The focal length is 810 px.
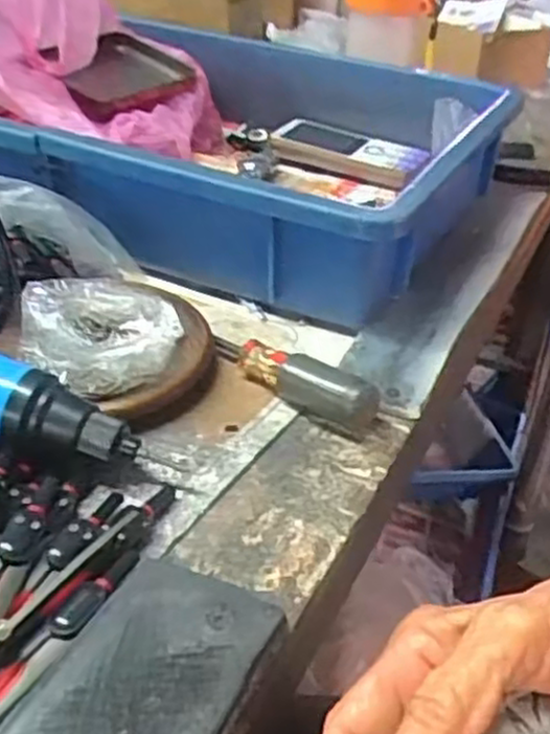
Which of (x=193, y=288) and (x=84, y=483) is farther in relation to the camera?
(x=193, y=288)

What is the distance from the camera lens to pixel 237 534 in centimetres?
33.1

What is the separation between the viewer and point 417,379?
0.417 meters

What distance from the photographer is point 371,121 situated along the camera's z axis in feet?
2.174

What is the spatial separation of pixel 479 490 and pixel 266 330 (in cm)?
75.8

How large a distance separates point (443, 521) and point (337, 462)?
80.8cm

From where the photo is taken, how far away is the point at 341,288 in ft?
1.494

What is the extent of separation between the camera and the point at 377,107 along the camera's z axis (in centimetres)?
65.2

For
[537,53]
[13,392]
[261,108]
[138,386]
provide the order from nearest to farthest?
1. [13,392]
2. [138,386]
3. [261,108]
4. [537,53]

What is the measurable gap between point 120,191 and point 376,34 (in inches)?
15.06

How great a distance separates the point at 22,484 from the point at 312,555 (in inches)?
4.77

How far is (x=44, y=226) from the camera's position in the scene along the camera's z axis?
0.455 meters

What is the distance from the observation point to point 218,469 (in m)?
0.361

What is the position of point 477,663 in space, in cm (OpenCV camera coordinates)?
(5.6, 8.3, 21.8)

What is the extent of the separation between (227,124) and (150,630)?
52.4cm

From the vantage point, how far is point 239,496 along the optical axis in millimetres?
349

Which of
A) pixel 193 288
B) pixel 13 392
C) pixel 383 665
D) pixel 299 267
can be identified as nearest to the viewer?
pixel 383 665

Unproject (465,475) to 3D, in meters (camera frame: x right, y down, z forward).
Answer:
(0.249, 0.143, 1.035)

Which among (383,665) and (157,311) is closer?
(383,665)

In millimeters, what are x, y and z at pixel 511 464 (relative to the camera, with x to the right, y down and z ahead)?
(326, 135, 1090)

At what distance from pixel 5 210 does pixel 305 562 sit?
0.827ft

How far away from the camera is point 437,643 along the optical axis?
0.246 meters

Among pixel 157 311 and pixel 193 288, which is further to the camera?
pixel 193 288
